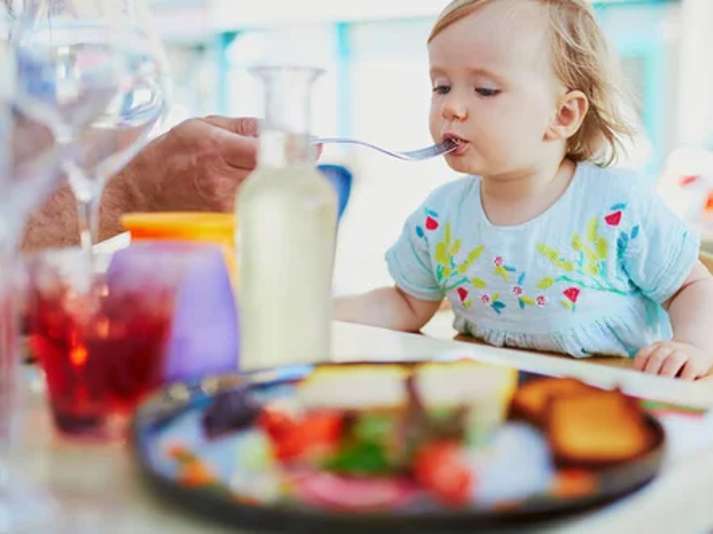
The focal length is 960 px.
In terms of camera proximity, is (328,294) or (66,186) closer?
(328,294)

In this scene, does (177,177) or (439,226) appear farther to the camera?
(439,226)

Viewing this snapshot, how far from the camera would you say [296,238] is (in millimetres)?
620

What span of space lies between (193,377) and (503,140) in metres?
0.78

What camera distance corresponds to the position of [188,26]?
5.67m

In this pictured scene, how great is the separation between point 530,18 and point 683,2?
2702 mm

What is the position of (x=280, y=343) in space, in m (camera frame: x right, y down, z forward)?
(-0.05, 0.05, 0.64)

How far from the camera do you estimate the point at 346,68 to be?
5097mm

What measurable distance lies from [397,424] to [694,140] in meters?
3.48

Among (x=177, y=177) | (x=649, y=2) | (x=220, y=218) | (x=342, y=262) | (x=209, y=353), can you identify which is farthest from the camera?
(x=342, y=262)

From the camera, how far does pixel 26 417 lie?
22.0 inches

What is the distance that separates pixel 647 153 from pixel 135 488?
3.59 meters

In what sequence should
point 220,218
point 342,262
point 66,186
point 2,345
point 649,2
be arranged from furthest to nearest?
point 342,262
point 649,2
point 66,186
point 220,218
point 2,345

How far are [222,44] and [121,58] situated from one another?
207 inches

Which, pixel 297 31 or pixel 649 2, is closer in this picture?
pixel 649 2

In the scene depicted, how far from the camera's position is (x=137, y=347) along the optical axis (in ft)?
1.75

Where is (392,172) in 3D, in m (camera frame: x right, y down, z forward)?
(0.19, -0.49, 4.94)

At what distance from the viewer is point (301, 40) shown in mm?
5231

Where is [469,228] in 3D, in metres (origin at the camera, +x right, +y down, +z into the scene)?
(0.16, -0.05, 1.33)

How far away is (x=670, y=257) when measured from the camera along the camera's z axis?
3.89ft

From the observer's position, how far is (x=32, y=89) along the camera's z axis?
0.52 meters

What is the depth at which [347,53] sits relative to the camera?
5.07m

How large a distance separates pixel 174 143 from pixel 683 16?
10.4ft
